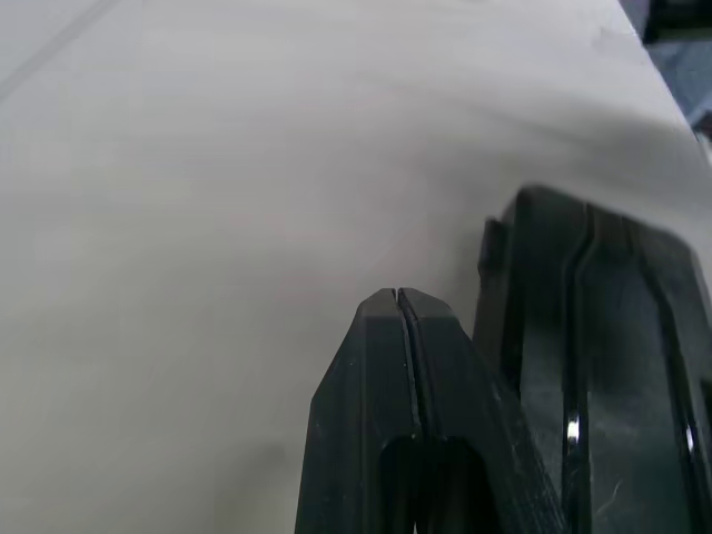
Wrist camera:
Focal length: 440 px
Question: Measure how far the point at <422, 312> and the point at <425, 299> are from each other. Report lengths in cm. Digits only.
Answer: 0.6

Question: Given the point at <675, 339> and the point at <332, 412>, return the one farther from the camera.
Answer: point at <675, 339>

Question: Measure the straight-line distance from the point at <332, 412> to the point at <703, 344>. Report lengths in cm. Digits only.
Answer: 13.2

